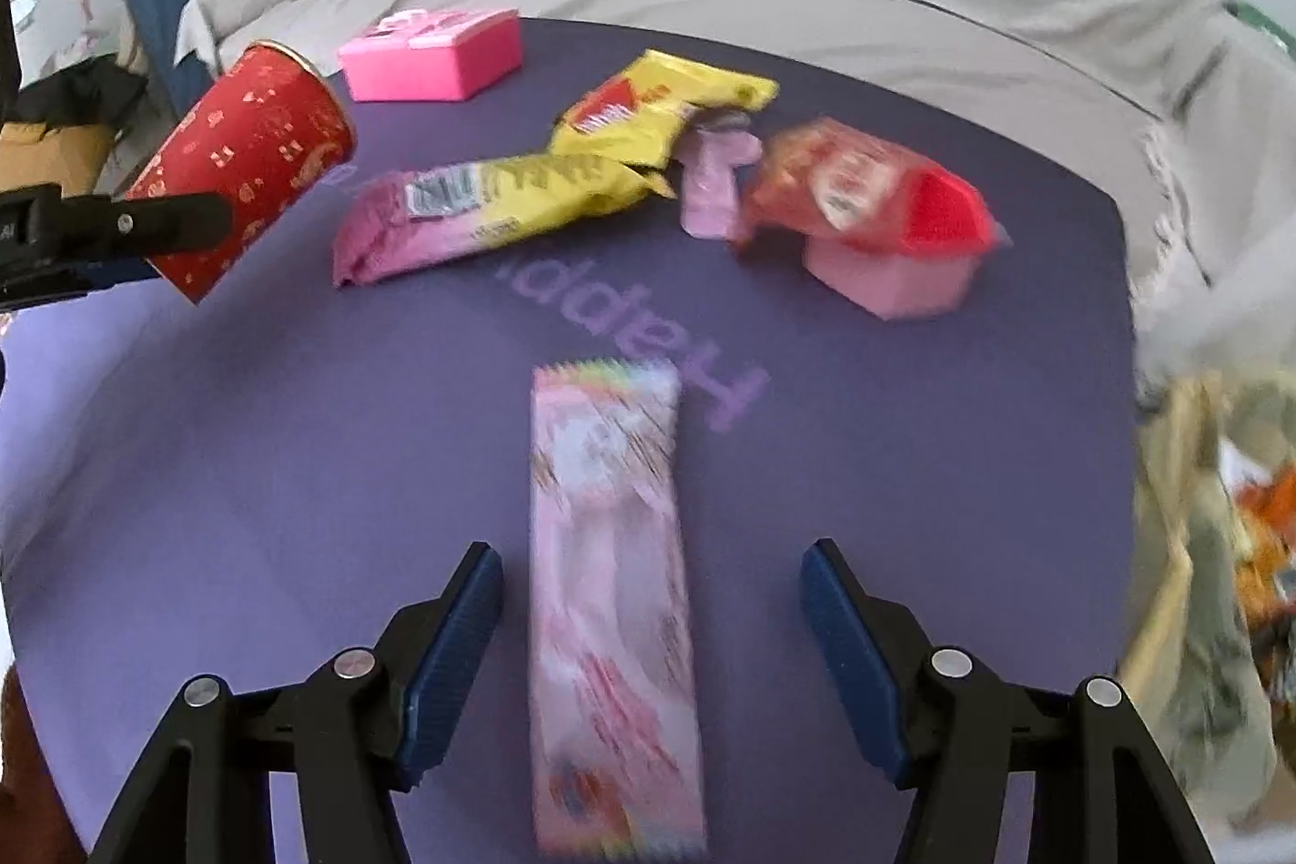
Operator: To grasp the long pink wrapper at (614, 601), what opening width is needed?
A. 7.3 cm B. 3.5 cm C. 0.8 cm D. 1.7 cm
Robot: B. 3.5 cm
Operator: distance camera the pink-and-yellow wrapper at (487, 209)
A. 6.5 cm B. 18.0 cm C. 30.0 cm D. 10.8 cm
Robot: B. 18.0 cm
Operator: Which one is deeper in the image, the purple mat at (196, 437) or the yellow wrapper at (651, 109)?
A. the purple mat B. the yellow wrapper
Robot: B. the yellow wrapper
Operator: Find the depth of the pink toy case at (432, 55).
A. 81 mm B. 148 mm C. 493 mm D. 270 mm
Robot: D. 270 mm
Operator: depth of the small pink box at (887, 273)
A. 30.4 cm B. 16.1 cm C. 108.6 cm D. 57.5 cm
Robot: B. 16.1 cm
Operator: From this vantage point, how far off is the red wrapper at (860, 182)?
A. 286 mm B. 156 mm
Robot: B. 156 mm
